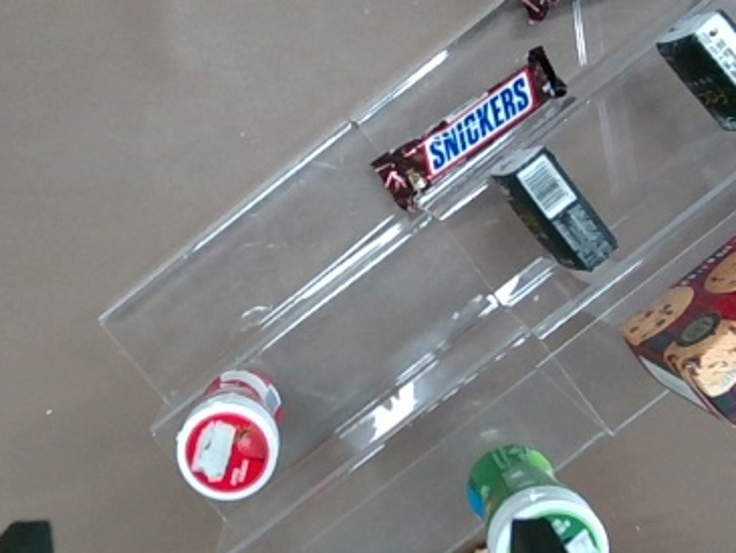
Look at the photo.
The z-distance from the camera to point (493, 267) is 59.6 centimeters.
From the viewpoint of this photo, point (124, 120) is 56.4 centimeters away.
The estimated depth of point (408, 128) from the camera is 57.1 centimeters.
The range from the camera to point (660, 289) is 55.3 centimeters.
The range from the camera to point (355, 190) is 57.6 centimeters.
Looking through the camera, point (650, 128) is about 58.4 centimeters away.
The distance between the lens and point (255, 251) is 57.7 centimeters.
